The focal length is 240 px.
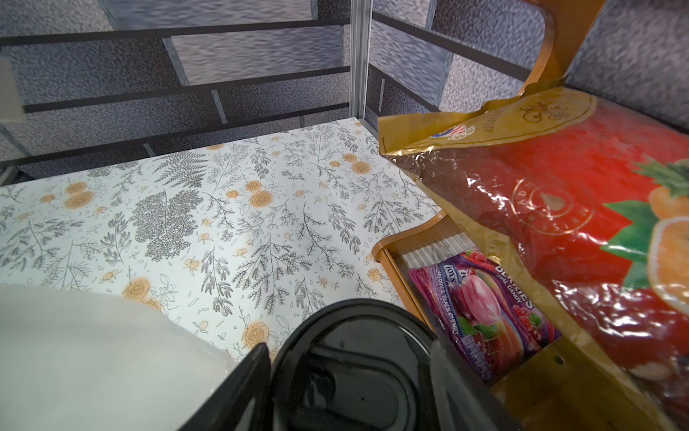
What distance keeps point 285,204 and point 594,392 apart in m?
0.42

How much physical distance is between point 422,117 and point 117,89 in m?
0.58

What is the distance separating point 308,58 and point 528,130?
1.761 ft

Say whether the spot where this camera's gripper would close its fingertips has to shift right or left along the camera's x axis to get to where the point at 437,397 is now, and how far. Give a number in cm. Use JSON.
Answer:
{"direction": "right", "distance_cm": 2.5}

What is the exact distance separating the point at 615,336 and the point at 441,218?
0.24 m

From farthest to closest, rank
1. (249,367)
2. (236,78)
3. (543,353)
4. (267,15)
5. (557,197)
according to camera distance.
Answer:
(236,78), (267,15), (543,353), (557,197), (249,367)

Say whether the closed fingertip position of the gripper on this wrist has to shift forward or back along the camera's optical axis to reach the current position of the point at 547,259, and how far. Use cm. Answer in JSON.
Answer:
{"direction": "forward", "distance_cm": 3.2}

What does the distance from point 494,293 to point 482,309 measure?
0.02 m

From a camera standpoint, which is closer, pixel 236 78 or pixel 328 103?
pixel 236 78

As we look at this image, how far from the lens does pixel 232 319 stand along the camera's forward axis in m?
0.29

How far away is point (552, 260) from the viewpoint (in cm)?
12.5

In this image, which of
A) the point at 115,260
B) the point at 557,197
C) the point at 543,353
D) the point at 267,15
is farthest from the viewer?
the point at 267,15

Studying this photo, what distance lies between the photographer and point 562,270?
12.2cm

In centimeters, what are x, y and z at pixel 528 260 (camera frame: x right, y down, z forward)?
(10.1, 2.3, 13.5)

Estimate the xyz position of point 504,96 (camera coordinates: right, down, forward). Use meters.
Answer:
(0.210, -0.152, 0.323)

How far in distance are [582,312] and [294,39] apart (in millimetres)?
622

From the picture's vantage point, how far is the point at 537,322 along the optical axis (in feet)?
0.85

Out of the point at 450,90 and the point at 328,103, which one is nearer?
the point at 450,90

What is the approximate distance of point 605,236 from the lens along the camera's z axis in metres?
0.11

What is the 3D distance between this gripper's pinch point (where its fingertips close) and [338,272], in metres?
0.24

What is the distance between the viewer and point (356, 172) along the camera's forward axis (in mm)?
485

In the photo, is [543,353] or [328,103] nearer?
[543,353]

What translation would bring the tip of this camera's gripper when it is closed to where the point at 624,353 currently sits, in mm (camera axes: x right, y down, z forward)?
(120, 5, 9)

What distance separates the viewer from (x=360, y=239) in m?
0.38

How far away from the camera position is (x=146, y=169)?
0.47 meters

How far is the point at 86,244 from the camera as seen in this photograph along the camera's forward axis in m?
0.35

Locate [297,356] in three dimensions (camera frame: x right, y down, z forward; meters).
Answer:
(-0.019, 0.049, 0.091)
